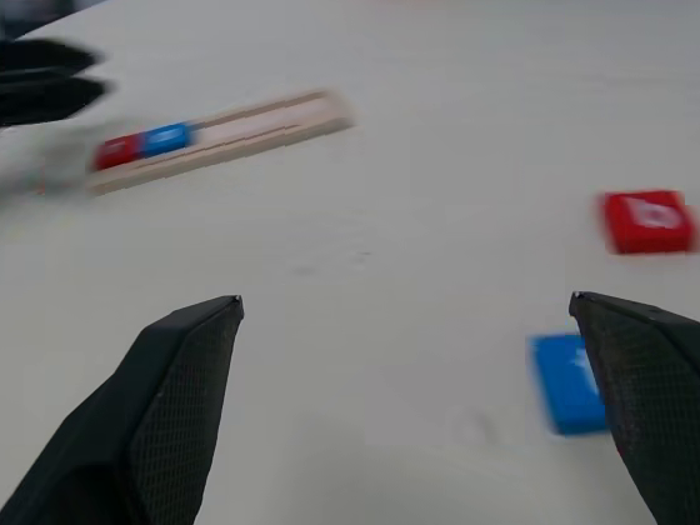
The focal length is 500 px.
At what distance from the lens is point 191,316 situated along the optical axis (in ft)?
0.276

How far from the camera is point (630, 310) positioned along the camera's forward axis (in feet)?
0.271

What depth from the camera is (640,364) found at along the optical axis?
7.8 cm

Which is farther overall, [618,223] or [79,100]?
[79,100]

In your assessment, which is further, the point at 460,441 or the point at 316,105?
the point at 316,105

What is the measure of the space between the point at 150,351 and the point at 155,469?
0.64 inches

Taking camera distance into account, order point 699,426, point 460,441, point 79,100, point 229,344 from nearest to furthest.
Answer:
point 699,426 < point 229,344 < point 460,441 < point 79,100

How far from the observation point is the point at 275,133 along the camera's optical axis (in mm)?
332

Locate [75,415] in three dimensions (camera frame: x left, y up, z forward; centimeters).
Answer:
(3.5, -1.9, 6.2)

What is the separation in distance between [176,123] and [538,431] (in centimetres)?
33.6

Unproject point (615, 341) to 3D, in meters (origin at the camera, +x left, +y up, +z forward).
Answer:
(-0.047, -0.014, 0.086)

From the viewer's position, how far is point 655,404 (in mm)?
74

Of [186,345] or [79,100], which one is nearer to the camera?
[186,345]

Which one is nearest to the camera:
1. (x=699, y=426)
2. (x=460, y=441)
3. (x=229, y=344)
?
(x=699, y=426)

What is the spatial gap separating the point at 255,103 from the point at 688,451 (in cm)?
37.1

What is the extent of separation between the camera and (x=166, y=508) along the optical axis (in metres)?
0.066

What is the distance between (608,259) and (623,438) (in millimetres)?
139

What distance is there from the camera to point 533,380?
17.0 cm

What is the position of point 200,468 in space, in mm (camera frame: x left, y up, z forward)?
(24, -33, 78)

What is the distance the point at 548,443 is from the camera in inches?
5.97

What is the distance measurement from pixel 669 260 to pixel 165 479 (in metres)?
0.208

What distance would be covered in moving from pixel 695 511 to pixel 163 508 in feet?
0.234

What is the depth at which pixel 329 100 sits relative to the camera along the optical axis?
0.365 meters
